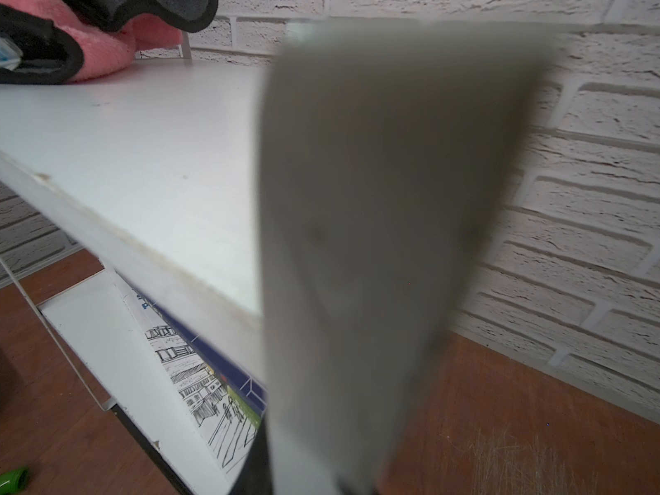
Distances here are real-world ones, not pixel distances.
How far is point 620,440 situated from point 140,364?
1.837 feet

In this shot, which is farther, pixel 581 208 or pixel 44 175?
pixel 581 208

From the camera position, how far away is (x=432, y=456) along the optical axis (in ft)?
1.13

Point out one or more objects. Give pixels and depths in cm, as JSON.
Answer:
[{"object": "cloth", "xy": [101, 64], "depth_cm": 13.6}, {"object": "top board", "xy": [137, 142], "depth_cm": 7.7}]

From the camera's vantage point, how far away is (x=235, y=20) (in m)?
0.46

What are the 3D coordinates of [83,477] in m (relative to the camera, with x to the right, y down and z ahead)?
(-0.271, 0.235, 0.283)

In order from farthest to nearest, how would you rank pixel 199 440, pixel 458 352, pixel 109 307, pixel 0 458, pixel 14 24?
1. pixel 458 352
2. pixel 0 458
3. pixel 109 307
4. pixel 199 440
5. pixel 14 24

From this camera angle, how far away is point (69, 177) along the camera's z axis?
0.06m

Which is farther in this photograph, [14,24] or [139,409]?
[139,409]

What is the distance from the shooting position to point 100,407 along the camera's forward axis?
0.34 meters

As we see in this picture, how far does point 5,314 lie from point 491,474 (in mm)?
749

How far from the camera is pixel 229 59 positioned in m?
0.50

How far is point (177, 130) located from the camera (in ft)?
0.29

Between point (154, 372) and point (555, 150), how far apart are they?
19.01 inches

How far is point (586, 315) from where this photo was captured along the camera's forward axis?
0.43 m

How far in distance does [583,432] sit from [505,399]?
0.09 m

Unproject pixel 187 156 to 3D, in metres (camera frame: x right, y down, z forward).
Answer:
(-0.040, -0.023, 0.073)

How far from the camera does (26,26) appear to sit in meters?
0.11
